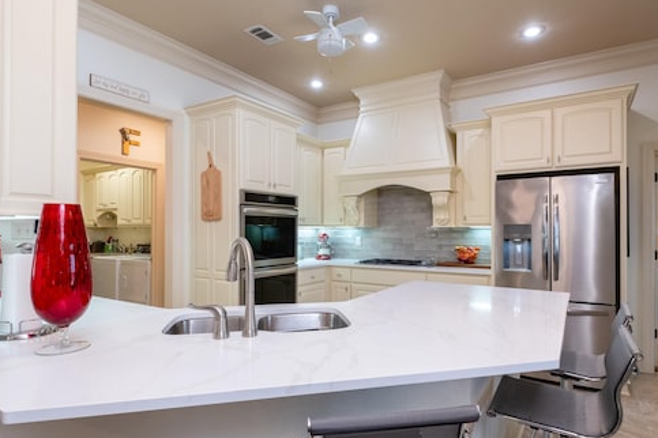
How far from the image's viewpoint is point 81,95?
9.67 ft

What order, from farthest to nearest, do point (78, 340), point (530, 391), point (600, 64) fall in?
point (600, 64) → point (530, 391) → point (78, 340)

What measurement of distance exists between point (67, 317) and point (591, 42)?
13.5ft

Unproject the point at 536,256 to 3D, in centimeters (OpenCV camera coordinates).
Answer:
(177, 32, 317)

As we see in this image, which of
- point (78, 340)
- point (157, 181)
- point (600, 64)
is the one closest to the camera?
point (78, 340)

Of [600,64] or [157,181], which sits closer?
[600,64]

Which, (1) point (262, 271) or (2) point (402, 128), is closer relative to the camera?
(1) point (262, 271)

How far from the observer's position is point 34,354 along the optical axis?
112 centimetres

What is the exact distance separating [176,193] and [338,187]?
1972 millimetres

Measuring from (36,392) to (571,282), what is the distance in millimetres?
3374

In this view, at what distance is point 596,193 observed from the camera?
295 cm

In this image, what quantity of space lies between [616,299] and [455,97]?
8.43 feet

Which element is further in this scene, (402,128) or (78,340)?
(402,128)

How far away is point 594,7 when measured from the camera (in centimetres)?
275

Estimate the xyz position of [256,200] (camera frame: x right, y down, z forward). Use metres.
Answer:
(-0.64, -0.16, 3.64)

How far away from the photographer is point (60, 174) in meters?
1.56

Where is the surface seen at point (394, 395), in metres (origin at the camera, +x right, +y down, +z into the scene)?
(0.22, 0.58, 1.24)

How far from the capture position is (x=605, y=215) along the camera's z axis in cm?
290

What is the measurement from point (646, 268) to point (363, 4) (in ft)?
10.7

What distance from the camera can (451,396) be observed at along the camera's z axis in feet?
4.17

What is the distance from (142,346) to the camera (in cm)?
121

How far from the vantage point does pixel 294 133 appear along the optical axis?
13.6 feet

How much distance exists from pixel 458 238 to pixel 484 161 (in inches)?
37.7
